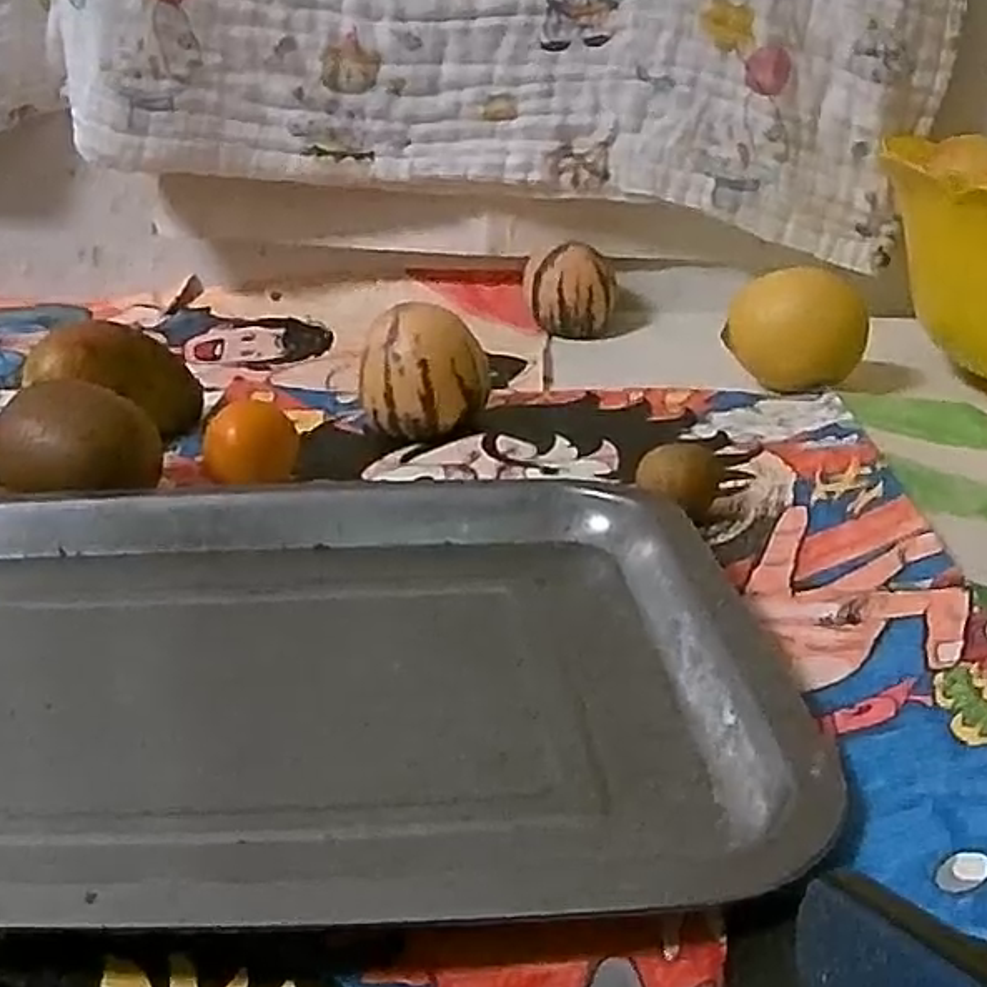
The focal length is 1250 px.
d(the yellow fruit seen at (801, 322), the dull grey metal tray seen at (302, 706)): 32 cm
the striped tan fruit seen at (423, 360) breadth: 5 cm
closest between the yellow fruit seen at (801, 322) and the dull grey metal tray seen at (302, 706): The dull grey metal tray
